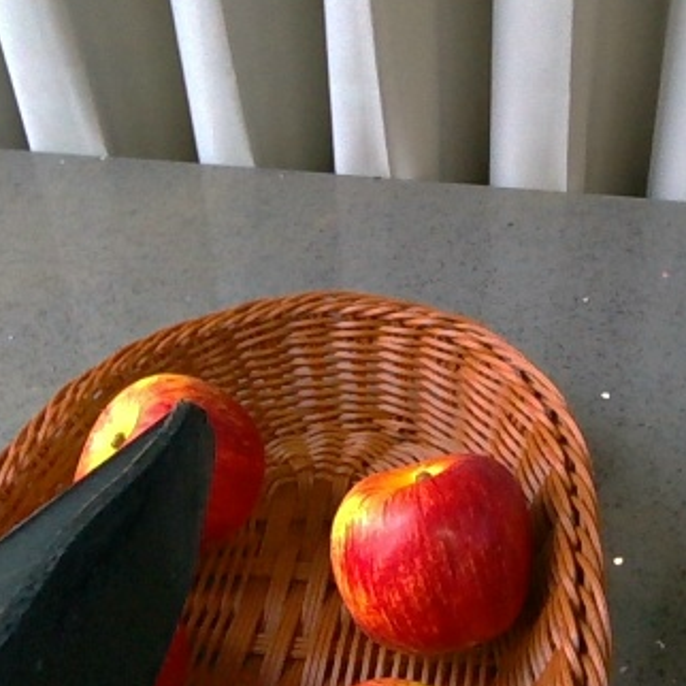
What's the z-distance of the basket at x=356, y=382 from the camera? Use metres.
~0.434 m

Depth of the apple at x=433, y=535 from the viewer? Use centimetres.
~28.4 cm

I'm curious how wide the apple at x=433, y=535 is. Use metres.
~0.071 m

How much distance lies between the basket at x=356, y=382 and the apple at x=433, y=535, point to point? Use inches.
~6.3 in

